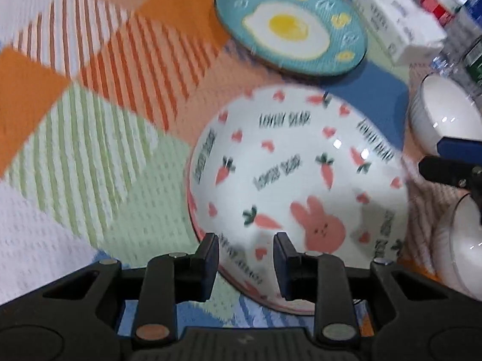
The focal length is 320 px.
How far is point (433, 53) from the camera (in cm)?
40.0
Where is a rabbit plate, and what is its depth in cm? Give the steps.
Pixel: (295, 176)
Edges: (236, 98), (340, 258)
Size in pixels = √((340 − 236)² + (258 − 98)²) = 191 px
Actual size ≈ 16.1 cm
Depth = focal length × actual size / size in pixels = 320 × 16.1 / 191 = 27.0 cm
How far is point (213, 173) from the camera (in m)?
0.248
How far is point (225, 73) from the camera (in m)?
0.330
